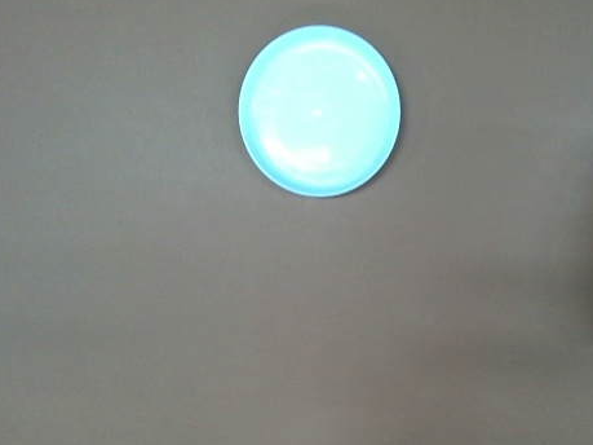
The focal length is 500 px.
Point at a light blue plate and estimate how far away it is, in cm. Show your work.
Location: (318, 96)
Edges: (319, 26), (319, 197)
Span in the image = 197 − 26 = 171 px
Real span ≈ 18.6 cm
Distance = focal length × real span ÷ span in the image = 500 × 18.6 ÷ 171 = 54.4 cm
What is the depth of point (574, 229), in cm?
59.8
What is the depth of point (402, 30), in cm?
56.5
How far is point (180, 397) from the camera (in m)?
0.658
